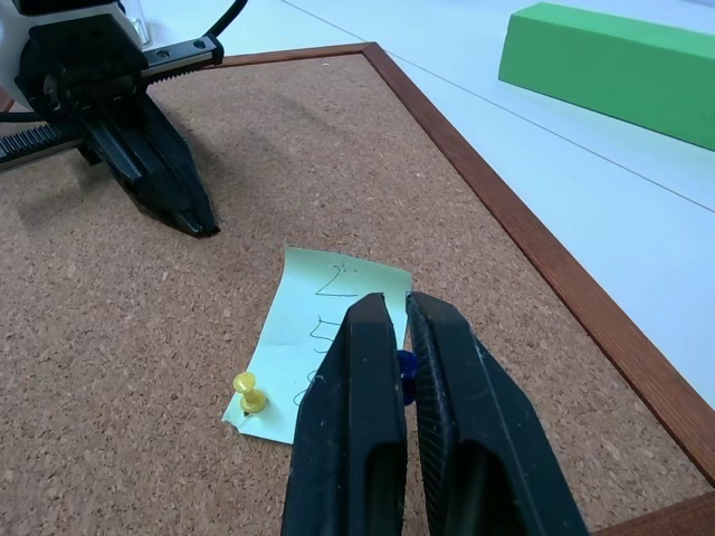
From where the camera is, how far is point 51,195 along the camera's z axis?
22.0 centimetres

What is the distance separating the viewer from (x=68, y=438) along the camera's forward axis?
0.431ft

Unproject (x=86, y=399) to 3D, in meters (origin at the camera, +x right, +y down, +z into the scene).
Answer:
(-0.086, 0.043, 0.140)

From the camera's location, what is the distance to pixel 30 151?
191 mm

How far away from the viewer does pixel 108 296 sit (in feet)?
0.56

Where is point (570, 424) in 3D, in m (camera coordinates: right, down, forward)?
(0.067, 0.048, 0.133)

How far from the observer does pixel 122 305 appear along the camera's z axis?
6.65 inches

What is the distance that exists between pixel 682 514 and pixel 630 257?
11.3cm

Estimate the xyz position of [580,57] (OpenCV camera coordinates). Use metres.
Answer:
(0.158, -0.145, 0.301)

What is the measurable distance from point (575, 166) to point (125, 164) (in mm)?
236

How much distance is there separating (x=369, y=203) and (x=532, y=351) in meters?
0.10

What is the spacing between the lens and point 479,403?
0.06m

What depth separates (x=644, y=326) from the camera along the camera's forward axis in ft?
0.55

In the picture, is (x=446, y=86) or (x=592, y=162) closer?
(x=592, y=162)

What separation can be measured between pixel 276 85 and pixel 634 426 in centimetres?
29.4

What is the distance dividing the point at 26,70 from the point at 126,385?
150 millimetres

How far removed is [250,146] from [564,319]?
7.36 inches

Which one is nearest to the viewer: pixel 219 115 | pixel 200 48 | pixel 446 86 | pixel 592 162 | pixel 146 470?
pixel 146 470

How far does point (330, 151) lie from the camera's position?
0.819ft

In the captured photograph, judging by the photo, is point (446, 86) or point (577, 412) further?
point (446, 86)

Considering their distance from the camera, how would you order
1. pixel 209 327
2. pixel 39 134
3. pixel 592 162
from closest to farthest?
pixel 209 327
pixel 39 134
pixel 592 162

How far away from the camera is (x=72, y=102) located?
0.609 feet

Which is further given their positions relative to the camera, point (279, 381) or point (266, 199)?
point (266, 199)
